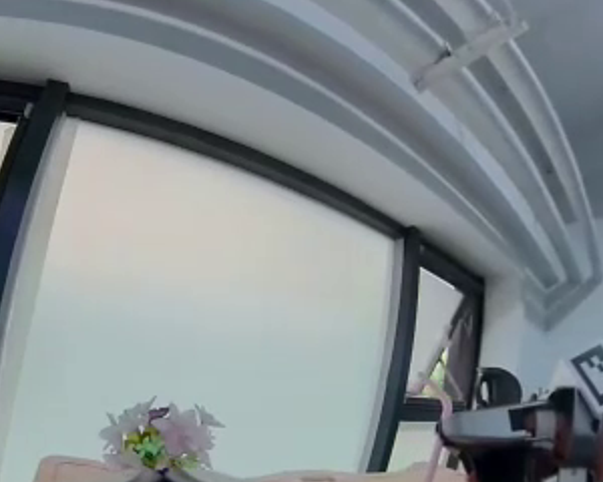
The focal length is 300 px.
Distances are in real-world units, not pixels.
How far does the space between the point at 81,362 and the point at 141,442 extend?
1.805 ft

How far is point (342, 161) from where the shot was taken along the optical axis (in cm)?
123.6

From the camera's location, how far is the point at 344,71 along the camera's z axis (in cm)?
113.1

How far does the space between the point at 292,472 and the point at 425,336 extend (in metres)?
1.388

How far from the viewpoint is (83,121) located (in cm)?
87.2

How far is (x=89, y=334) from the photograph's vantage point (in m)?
0.714

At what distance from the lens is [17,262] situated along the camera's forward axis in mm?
605

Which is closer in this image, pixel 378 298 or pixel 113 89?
pixel 113 89

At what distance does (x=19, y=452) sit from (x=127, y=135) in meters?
1.140

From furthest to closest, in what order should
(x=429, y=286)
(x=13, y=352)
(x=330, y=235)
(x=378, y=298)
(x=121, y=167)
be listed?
(x=429, y=286) > (x=378, y=298) > (x=330, y=235) > (x=121, y=167) > (x=13, y=352)

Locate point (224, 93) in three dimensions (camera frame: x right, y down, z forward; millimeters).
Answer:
(-201, -456, 920)

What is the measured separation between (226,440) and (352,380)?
65.0cm

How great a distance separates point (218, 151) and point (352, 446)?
1.389m

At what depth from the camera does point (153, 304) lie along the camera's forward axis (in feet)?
2.839

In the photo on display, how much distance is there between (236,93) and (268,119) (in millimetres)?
145

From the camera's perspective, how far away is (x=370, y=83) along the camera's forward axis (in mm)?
1174

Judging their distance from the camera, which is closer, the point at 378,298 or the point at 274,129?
the point at 274,129

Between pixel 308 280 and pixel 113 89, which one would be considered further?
pixel 308 280

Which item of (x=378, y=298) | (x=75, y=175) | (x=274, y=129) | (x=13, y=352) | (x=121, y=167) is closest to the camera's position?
(x=13, y=352)

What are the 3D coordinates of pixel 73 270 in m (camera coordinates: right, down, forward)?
(-0.661, 0.055, 0.735)

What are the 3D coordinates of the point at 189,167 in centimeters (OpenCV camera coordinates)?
(-37.7, -27.8, 107.1)

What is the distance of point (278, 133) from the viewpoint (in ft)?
3.625

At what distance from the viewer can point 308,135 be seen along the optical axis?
3.633ft
